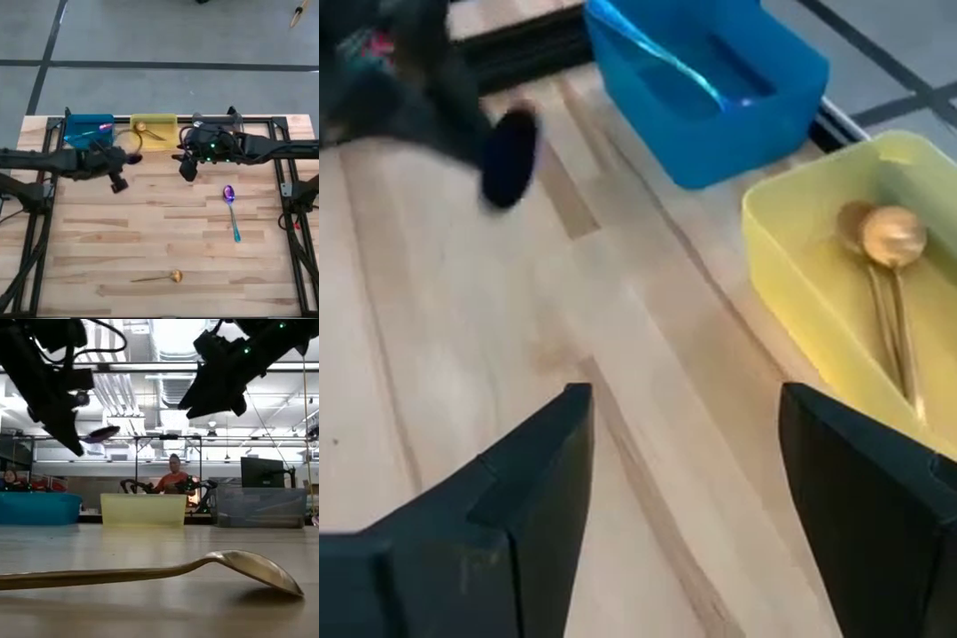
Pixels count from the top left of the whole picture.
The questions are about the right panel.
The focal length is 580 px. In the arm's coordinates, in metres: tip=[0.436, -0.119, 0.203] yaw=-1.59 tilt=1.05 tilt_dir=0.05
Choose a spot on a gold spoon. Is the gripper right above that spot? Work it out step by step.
Gold spoon: at (895, 238)
Spot straight below the gripper: (713, 629)
Offset right in the image ~ 0.128 m
Offset up in the image ~ 0.210 m
Image right, in the arm's axes = (cos(yaw), sin(yaw)) = (cos(-1.59), sin(-1.59)) = (-0.019, -1.000)
Image up, in the arm's axes = (-sin(yaw), cos(yaw)) = (1.000, -0.019)
Move = offset right * image right + offset up * image up = 0.128 * (-0.019, -1.000) + 0.210 * (1.000, -0.019) = (0.208, -0.132) m
Target = tip + move = (0.436, -0.119) + (0.208, -0.132) = (0.644, -0.251) m
Length of the move = sqrt(0.208**2 + (-0.132)**2) = 0.246 m
Lined up (within 0.02 m)? 0.246 >= 0.02, so no
